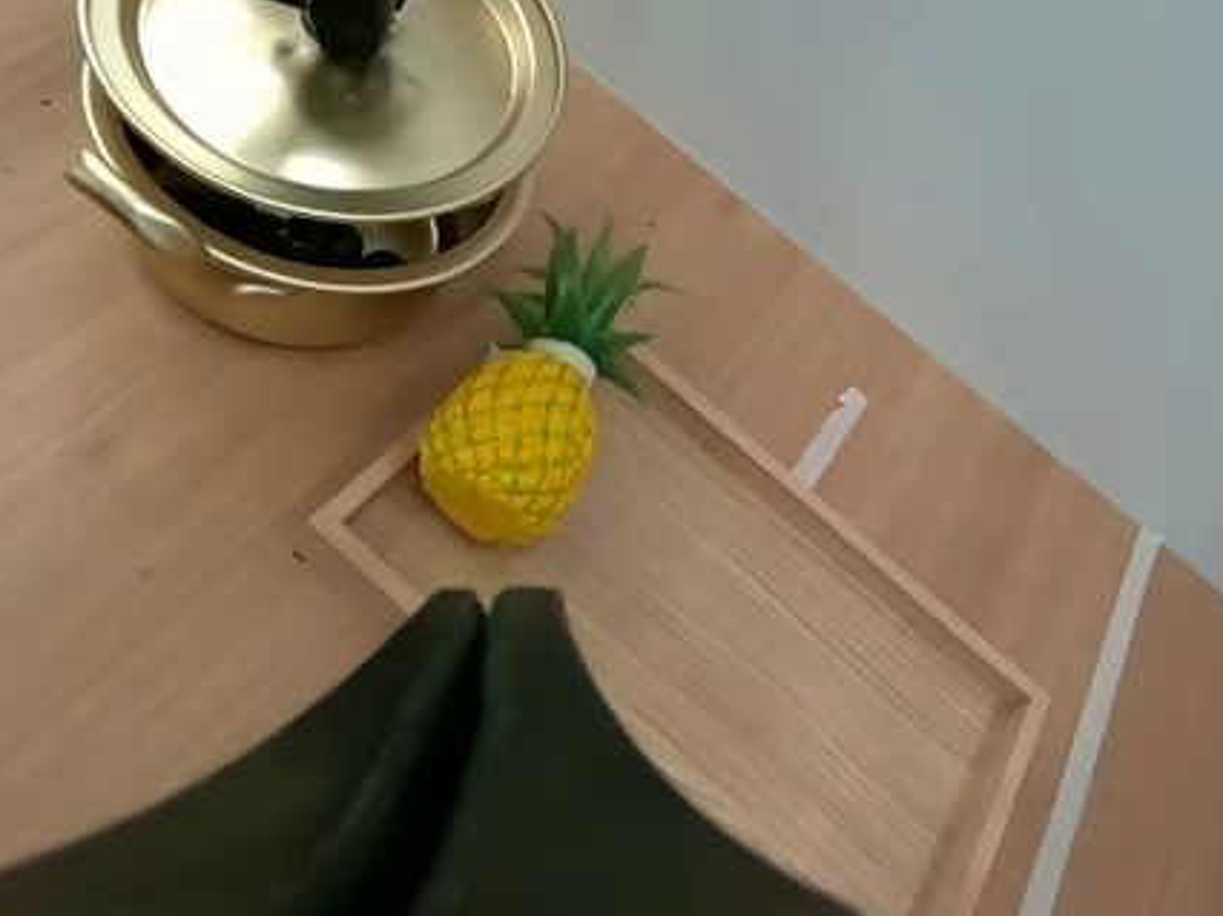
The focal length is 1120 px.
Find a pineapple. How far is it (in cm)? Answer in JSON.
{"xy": [509, 446], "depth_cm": 37.1}
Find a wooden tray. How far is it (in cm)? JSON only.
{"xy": [833, 719], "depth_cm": 42.4}
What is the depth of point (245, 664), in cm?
36.1
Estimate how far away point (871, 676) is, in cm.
44.2
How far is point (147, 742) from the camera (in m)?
0.337
